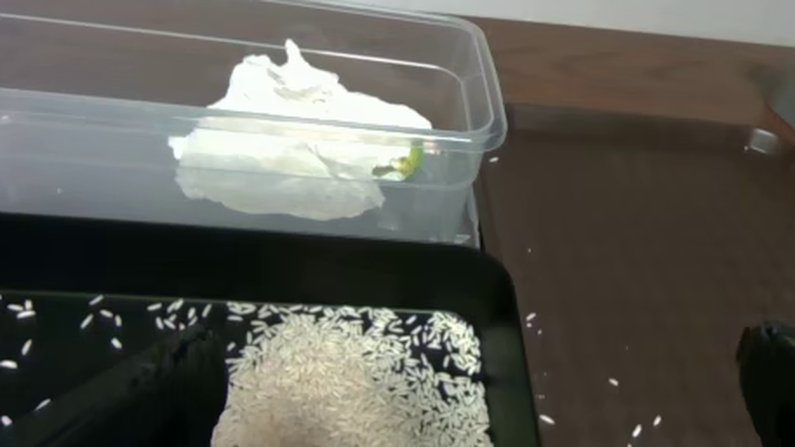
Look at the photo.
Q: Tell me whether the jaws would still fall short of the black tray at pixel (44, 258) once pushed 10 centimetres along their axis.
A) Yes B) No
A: A
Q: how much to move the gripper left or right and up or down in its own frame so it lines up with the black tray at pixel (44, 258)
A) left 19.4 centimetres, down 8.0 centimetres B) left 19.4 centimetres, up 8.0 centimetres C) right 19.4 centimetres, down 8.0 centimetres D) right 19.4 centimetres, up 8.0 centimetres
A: A
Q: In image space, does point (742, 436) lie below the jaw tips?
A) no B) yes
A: B
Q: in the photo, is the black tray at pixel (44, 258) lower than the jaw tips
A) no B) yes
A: A
